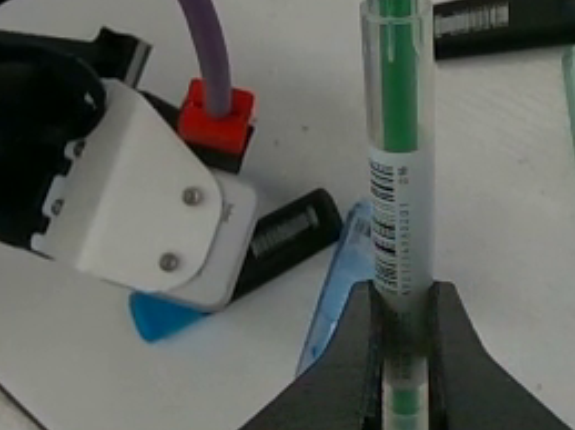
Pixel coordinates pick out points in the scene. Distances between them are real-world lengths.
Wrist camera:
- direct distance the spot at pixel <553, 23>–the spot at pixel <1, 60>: 7.6 in
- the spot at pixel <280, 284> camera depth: 15.1 in
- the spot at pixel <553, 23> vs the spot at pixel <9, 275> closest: the spot at pixel <553, 23>
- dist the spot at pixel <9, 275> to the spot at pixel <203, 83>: 10.0 in
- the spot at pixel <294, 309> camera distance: 14.9 in
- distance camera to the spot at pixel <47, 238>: 11.1 in
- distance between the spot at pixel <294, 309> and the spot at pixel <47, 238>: 5.0 in
